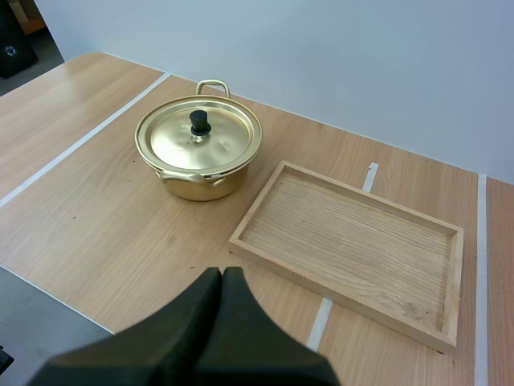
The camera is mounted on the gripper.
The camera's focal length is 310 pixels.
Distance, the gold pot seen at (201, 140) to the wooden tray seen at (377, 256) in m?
0.270m
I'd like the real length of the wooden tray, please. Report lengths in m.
0.259m
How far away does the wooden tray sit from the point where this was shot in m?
0.388m
